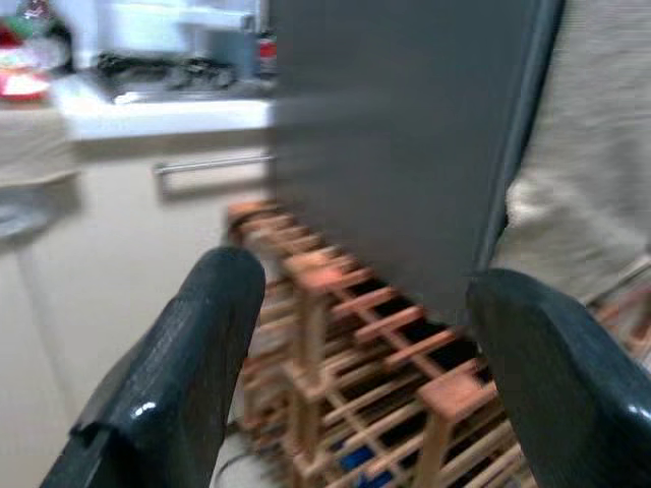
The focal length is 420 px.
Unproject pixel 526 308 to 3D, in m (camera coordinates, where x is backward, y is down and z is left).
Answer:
(-0.077, 0.012, -0.037)

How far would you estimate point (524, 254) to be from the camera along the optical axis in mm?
357

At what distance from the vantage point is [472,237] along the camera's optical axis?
40.1cm

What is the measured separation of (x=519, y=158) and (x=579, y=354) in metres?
0.316

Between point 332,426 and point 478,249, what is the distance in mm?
420

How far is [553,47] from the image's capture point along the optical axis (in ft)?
0.998

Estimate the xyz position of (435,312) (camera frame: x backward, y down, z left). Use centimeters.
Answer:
(-46.9, 7.9, -12.0)

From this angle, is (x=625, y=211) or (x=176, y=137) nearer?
(x=625, y=211)

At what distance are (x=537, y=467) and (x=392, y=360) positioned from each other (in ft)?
1.257

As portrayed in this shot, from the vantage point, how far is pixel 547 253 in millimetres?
358

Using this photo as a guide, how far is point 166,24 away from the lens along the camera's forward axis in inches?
33.96

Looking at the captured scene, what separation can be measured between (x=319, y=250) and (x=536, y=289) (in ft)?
1.822

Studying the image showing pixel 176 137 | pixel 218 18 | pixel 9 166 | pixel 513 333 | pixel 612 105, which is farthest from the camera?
pixel 218 18

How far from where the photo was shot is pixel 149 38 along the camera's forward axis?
0.857 metres

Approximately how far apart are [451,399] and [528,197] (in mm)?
204

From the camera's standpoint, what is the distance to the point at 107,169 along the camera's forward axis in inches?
22.39

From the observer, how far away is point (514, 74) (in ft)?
1.086

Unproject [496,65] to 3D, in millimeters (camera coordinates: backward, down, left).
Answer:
(-342, -147, -139)

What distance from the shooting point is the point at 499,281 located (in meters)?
0.091

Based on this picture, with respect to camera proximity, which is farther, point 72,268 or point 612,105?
point 72,268

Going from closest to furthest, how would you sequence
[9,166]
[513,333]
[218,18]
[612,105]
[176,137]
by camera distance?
[513,333] → [612,105] → [9,166] → [176,137] → [218,18]

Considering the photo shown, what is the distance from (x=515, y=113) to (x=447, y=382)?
26.1 cm
